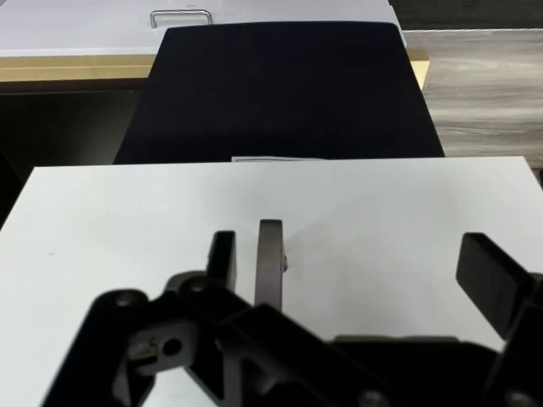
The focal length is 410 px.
Measured from the camera, the spot at pixel (x=84, y=40) is 724 mm away.
The spot at pixel (x=162, y=95) appears at a camera distance of 482 mm.
The spot at pixel (x=527, y=127) sits 1884 mm from the camera.
Checking the spot at pixel (x=453, y=36) against the spot at pixel (x=436, y=151), the farther from the camera turns out to be the spot at pixel (x=453, y=36).
Measured from the camera, the spot at pixel (x=257, y=90) is 484 mm away.
From the viewpoint of this photo, the spot at pixel (x=386, y=342) is 96 mm away.
